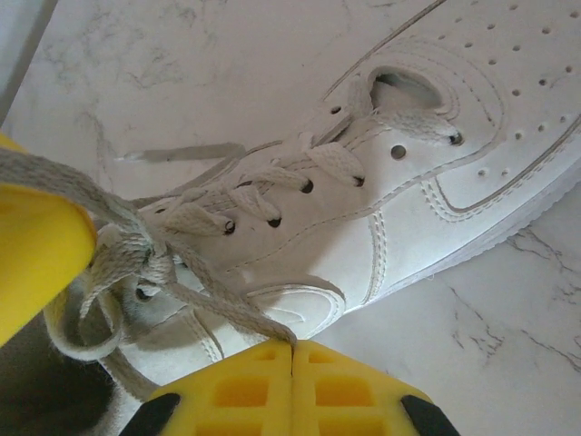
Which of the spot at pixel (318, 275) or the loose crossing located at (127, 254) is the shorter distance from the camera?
The loose crossing located at (127, 254), I think.
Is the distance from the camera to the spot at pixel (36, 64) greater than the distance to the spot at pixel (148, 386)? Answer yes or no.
Yes
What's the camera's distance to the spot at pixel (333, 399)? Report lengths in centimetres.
It's 7.3 centimeters away.
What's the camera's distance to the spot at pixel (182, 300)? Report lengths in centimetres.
About 9.0 centimeters.
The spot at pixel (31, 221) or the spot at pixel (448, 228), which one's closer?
The nearer one is the spot at pixel (31, 221).
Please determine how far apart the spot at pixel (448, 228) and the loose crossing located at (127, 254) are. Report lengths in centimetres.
It comes to 8.8 centimeters.
